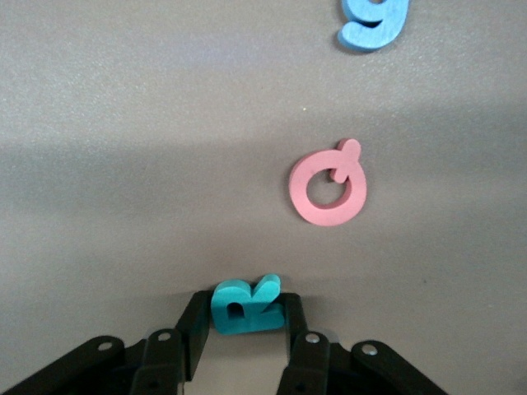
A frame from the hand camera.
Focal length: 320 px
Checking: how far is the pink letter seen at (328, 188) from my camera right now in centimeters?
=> 14.1
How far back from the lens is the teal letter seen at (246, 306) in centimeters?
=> 14.6
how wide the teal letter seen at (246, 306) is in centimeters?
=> 2.9
